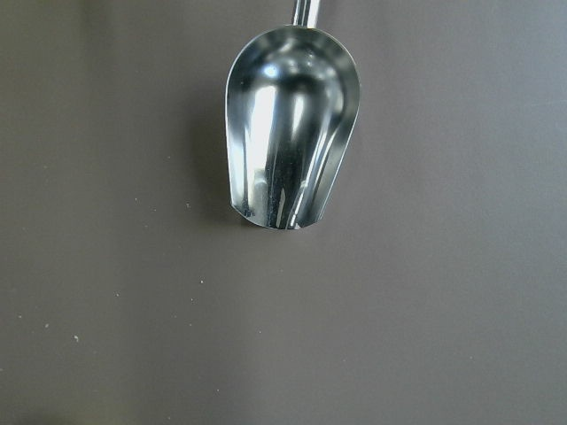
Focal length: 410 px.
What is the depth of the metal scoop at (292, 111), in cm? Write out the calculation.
Actual span ≈ 14.7 cm
Opposite edges: (292, 24), (292, 228)
Span in pixels = 228 − 24 = 204 px
Depth = focal length × actual span ÷ span in pixels = 410 × 14.7 ÷ 204 = 29.5 cm
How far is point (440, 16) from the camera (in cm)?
33.2
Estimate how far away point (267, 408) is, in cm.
32.4
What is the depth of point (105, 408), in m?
0.331
